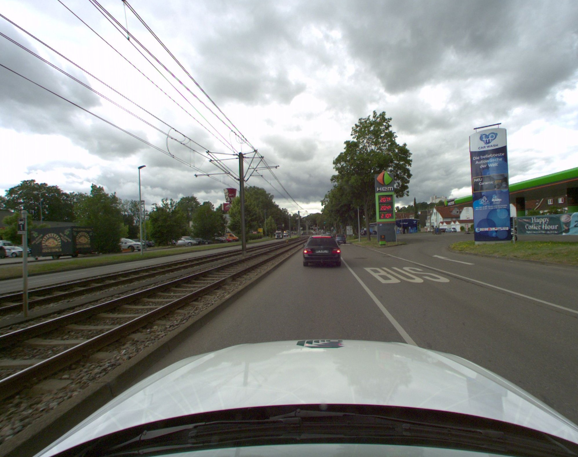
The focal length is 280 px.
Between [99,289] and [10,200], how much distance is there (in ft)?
355

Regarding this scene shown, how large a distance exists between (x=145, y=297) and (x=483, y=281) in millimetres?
9188

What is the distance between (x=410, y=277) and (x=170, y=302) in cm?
720

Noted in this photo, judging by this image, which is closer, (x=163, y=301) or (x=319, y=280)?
(x=163, y=301)

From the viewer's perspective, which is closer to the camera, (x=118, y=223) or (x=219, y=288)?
(x=219, y=288)

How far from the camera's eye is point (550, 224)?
41.2 ft

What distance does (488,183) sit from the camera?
17097 mm

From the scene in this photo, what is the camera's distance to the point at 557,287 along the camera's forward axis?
6306mm

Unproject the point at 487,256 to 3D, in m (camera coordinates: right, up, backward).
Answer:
(10.25, -1.40, -13.52)

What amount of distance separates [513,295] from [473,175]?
14.6 metres

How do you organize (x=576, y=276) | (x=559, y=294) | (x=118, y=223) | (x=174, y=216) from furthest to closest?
(x=174, y=216) → (x=118, y=223) → (x=576, y=276) → (x=559, y=294)

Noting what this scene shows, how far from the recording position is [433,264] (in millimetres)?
12273

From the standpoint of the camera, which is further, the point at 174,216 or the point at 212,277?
the point at 174,216

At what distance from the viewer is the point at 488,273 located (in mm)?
8933

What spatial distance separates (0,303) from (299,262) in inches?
416

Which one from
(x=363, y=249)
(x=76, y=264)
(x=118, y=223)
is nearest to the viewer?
(x=76, y=264)

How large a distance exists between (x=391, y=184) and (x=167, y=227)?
111ft

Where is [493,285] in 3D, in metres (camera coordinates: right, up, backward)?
(5.62, -1.54, -7.16)

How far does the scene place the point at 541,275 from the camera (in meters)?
7.87

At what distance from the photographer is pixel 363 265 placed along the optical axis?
1285 cm

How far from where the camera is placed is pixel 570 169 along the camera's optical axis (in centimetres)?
2140

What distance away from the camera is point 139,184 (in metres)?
27.3

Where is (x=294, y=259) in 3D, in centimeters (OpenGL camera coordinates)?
(43, -183, -1699)
